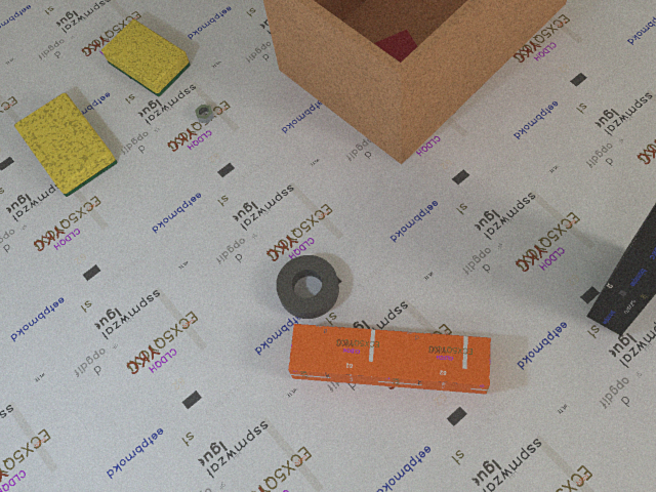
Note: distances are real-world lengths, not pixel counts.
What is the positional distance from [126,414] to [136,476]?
6.4 centimetres

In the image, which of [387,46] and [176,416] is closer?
[176,416]

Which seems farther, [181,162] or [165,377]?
[181,162]

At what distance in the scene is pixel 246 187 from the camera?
3.014ft

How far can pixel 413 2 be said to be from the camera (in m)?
1.002

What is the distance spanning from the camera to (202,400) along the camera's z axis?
82.2 centimetres

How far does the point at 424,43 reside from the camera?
771 mm

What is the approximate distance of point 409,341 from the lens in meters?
0.791

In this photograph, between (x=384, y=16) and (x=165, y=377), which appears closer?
(x=165, y=377)

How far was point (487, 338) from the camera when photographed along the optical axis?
78.6 cm

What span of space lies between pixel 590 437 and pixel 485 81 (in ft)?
1.379

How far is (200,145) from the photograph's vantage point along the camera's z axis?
947 mm

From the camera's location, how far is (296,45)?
88.8cm

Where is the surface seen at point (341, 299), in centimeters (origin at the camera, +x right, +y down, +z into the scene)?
(1.5, 5.7, 85.3)

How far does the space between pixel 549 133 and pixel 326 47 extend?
0.277 metres

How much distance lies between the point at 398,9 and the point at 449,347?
17.68 inches

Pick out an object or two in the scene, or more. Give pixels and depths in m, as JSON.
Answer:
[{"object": "sponge", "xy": [146, 57], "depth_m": 0.972}, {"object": "box", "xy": [391, 358], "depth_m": 0.786}]

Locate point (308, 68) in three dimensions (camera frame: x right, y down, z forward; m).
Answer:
(-0.023, -0.202, 0.911)
